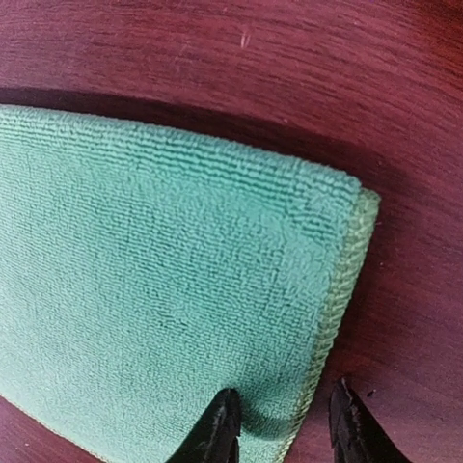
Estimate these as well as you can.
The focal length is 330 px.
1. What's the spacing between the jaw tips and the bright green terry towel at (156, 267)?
57mm
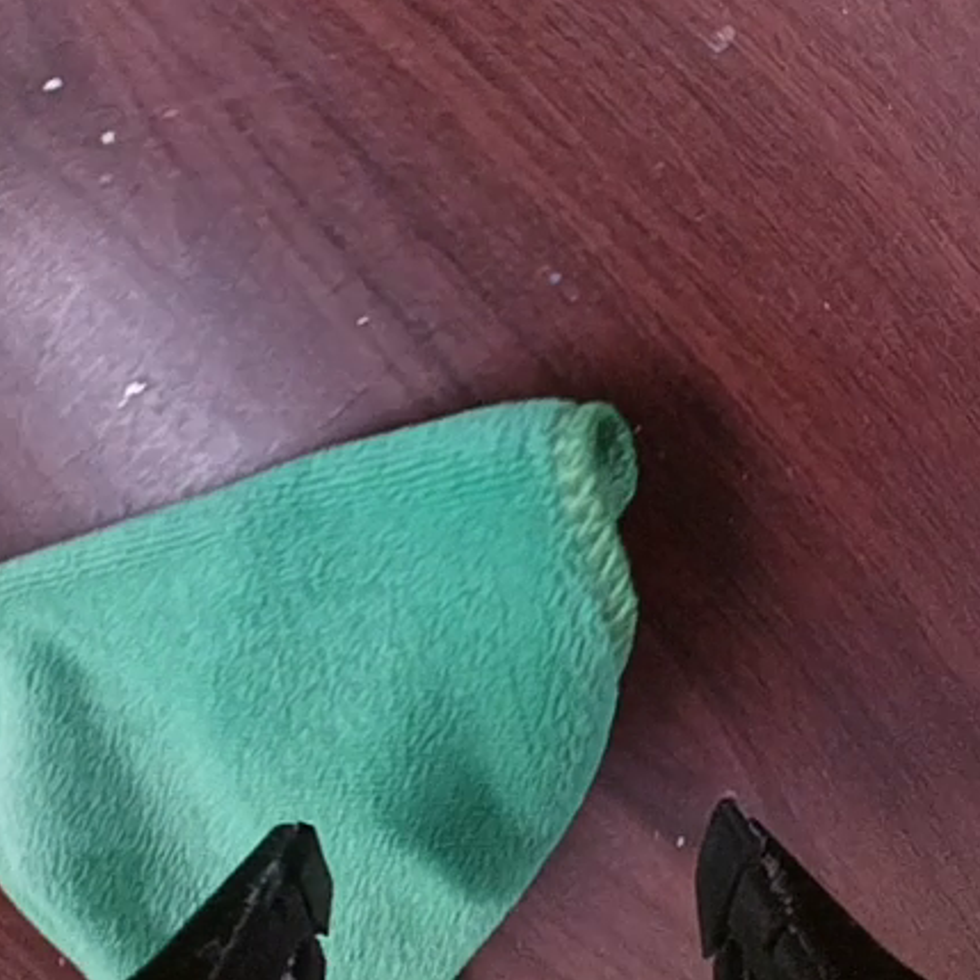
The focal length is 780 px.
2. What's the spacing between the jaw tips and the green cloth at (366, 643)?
39mm
